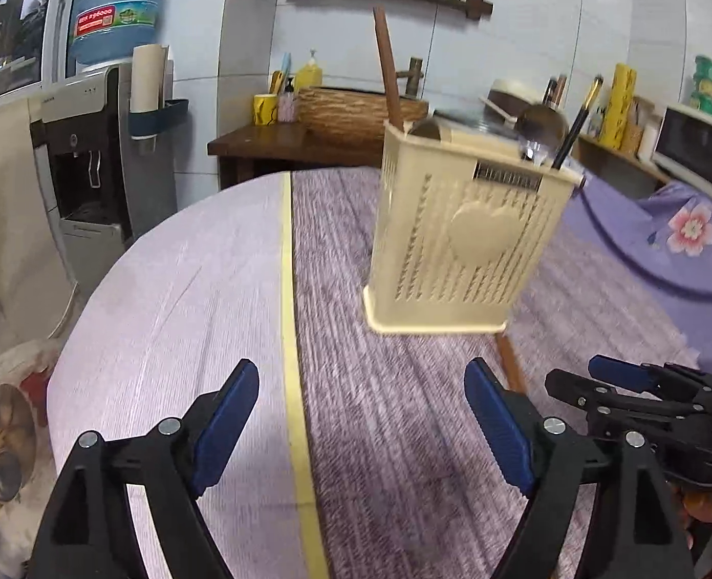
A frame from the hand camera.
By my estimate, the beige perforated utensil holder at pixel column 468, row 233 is 8 inches from the camera.
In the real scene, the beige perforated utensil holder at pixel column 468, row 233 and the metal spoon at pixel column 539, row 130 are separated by 5 inches, point to point.
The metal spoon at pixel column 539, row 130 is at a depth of 8 inches.
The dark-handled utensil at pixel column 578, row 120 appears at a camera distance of 7 inches.
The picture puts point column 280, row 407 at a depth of 8 inches.
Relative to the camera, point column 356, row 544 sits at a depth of 5 inches.
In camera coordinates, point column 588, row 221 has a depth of 25 inches.
